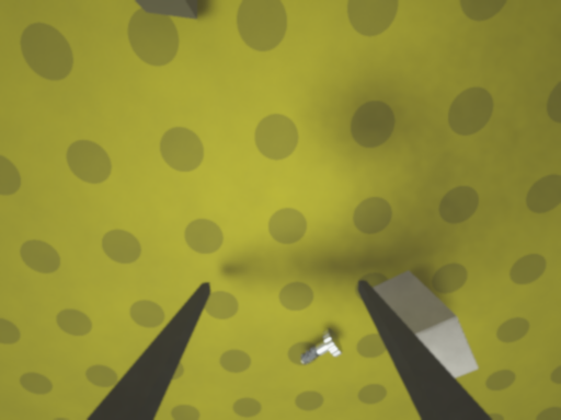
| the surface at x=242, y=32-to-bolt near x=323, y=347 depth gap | 51 millimeters |
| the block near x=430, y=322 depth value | 123 millimeters |
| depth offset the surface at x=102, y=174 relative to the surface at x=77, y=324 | -34 millimeters |
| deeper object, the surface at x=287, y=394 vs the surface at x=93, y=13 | The surface at x=287, y=394 |
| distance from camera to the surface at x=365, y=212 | 148 millimeters |
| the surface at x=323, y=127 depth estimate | 132 millimeters |
